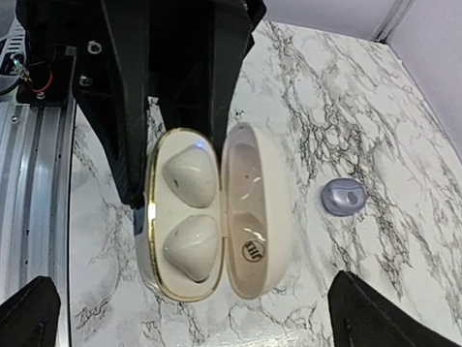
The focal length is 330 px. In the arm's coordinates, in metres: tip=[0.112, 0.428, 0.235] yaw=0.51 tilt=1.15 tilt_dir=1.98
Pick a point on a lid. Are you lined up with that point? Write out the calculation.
Lid: pixel (257, 209)
Where the gripper would land if lowered straight down: (196, 298)
Error right in the picture ≈ 0.012 m
Error up in the picture ≈ 0.020 m
Picture right, in the arm's axes = (cos(yaw), sin(yaw)) = (cos(0.51), sin(0.51)) = (0.873, 0.488)
Picture up, in the arm's axes = (-sin(yaw), cos(yaw)) = (-0.488, 0.873)
Move = error right * picture right + error up * picture up = 0.012 * (0.873, 0.488) + 0.020 * (-0.488, 0.873) = (0.001, 0.023) m
Goal = tip + move = (0.112, 0.428) + (0.001, 0.023) = (0.113, 0.451) m
Distance to move = sqrt(0.001^2 + 0.023^2) = 0.023 m
Lined up (within 0.02 m)? 0.023 >= 0.02, so no
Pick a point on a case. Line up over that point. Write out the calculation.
Case: pixel (144, 263)
Where the gripper would land if lowered straight down: (196, 298)
Error right in the picture ≈ -0.017 m
Error up in the picture ≈ 0.009 m
Picture right, in the arm's axes = (cos(yaw), sin(yaw)) = (cos(0.51), sin(0.51)) = (0.873, 0.488)
Picture up, in the arm's axes = (-sin(yaw), cos(yaw)) = (-0.488, 0.873)
Move = error right * picture right + error up * picture up = -0.017 * (0.873, 0.488) + 0.009 * (-0.488, 0.873) = (-0.019, 0.000) m
Goal = tip + move = (0.112, 0.428) + (-0.019, 0.000) = (0.093, 0.428) m
Distance to move = sqrt((-0.019)^2 + 0.000^2) = 0.019 m
Lined up before moving (within 0.02 m)? 0.019 < 0.02, so yes
